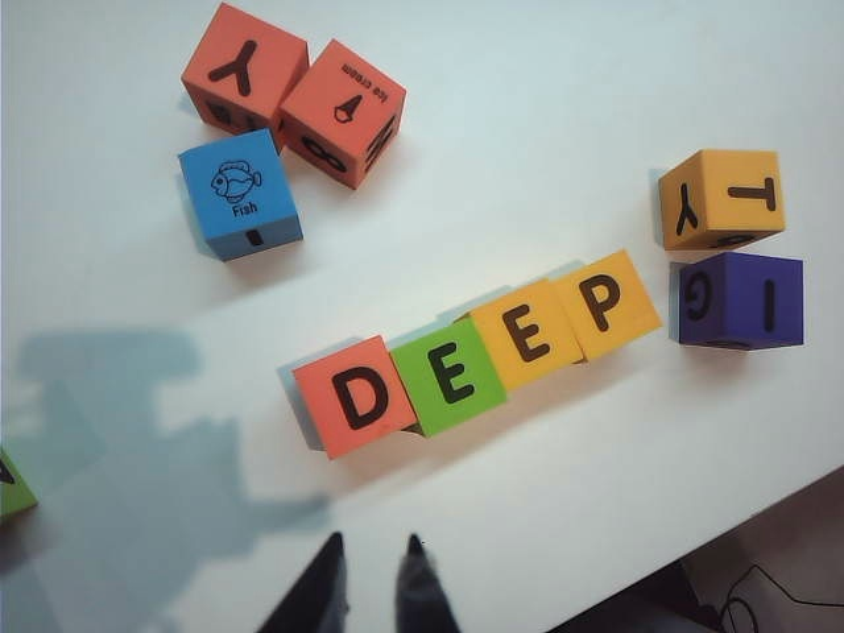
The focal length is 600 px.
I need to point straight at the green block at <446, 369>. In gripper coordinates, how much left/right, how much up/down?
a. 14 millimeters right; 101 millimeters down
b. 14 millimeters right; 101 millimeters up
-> a.
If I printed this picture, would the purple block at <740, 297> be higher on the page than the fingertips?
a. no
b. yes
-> b.
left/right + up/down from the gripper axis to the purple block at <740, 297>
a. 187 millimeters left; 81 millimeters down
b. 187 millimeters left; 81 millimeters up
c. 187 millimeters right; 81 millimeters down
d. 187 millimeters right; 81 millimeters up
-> c.
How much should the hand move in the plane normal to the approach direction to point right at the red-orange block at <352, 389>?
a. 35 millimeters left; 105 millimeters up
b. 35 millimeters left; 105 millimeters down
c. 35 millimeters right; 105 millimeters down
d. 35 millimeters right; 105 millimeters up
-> b.
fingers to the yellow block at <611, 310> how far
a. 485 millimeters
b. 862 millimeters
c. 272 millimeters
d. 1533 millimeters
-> c.
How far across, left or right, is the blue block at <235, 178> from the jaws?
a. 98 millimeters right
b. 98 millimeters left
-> b.
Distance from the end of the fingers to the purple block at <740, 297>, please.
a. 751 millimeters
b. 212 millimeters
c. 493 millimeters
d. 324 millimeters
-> d.
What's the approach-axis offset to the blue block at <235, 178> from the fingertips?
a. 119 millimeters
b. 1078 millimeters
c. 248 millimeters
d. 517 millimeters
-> c.
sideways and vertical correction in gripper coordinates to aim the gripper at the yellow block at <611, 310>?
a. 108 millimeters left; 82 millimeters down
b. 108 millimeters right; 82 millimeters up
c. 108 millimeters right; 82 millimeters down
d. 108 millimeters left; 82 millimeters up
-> c.
